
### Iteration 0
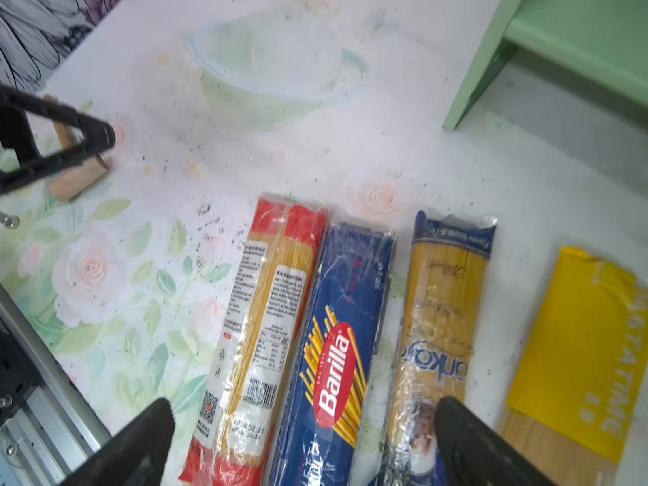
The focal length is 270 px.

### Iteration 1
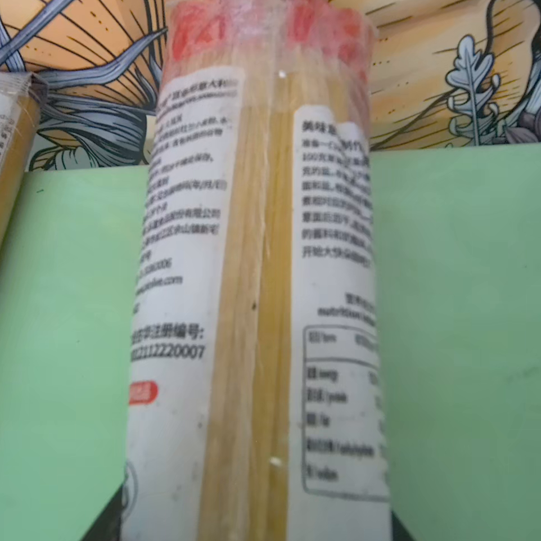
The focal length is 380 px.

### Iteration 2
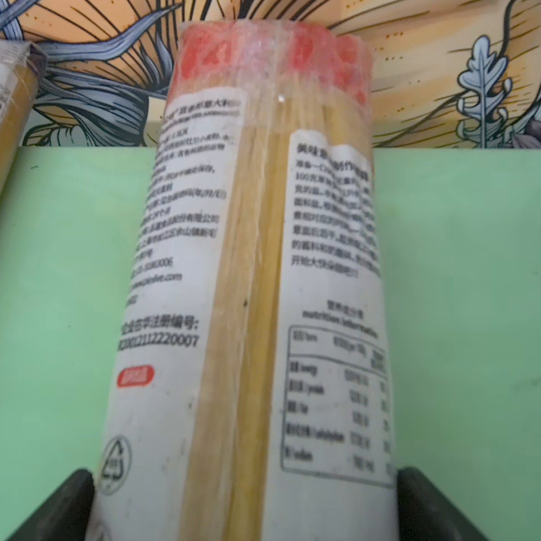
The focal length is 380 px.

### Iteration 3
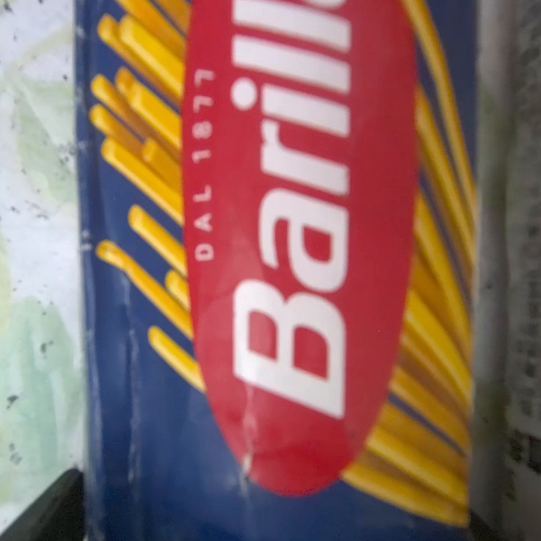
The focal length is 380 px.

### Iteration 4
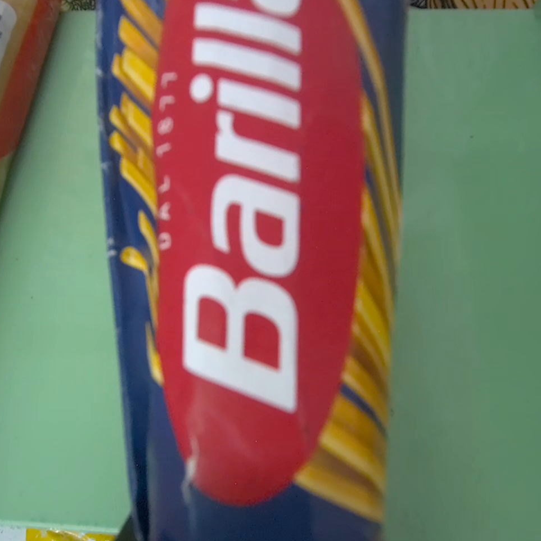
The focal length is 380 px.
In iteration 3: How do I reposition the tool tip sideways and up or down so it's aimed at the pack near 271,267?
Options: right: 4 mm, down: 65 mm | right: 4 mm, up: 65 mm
right: 4 mm, up: 65 mm
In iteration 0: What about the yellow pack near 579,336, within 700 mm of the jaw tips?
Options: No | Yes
Yes
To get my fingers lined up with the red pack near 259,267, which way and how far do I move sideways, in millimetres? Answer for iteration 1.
right: 4 mm
